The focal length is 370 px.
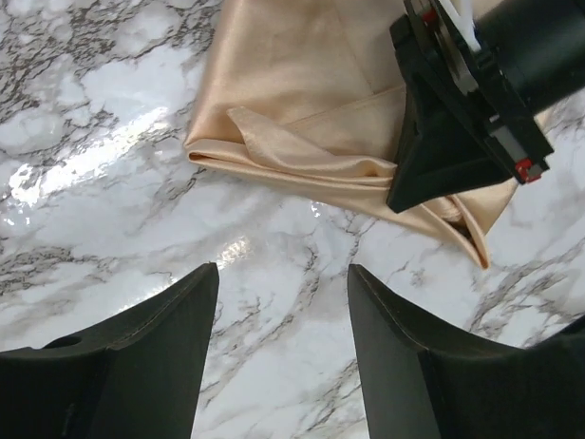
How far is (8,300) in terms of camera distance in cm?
23.4

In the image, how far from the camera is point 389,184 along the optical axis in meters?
0.250

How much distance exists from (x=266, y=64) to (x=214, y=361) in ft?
0.697

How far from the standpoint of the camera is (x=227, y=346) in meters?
0.277

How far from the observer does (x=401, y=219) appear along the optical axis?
0.281 metres

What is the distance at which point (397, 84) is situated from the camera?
25.8 centimetres

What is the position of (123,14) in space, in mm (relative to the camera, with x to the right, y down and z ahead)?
(-95, -116, 212)

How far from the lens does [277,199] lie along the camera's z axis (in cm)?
25.8

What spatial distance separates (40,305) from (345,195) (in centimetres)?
21.3

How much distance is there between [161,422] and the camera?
8.7 cm

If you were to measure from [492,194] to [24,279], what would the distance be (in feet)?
1.106

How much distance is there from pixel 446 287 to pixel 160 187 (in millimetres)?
240

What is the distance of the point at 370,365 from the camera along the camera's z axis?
0.335 feet

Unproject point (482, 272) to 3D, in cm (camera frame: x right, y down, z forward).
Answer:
(16.5, 4.6, 31.6)

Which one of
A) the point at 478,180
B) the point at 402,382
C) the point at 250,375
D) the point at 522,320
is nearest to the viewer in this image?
the point at 402,382

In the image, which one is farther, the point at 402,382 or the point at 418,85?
the point at 418,85

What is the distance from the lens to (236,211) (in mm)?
254

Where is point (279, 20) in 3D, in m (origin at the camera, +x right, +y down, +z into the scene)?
(-0.008, -0.121, 0.226)

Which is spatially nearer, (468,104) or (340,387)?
(468,104)

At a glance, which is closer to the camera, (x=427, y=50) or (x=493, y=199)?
(x=427, y=50)

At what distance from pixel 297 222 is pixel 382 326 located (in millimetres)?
180

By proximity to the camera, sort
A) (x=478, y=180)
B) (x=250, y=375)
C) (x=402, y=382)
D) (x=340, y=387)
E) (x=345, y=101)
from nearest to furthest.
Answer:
(x=402, y=382)
(x=478, y=180)
(x=345, y=101)
(x=250, y=375)
(x=340, y=387)

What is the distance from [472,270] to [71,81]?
0.321 meters
